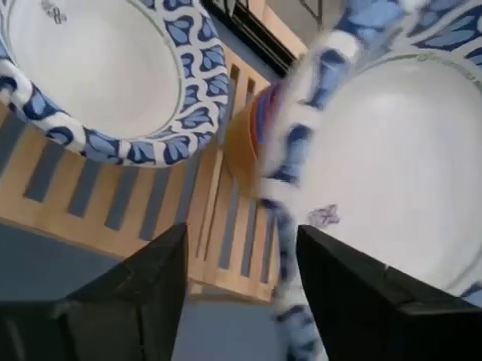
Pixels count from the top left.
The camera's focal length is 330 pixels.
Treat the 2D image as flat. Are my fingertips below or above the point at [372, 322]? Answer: above
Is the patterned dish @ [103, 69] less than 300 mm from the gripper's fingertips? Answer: yep
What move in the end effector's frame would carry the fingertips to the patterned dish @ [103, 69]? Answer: left 92 mm / up 50 mm / forward 151 mm
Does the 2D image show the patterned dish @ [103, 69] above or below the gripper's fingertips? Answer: above
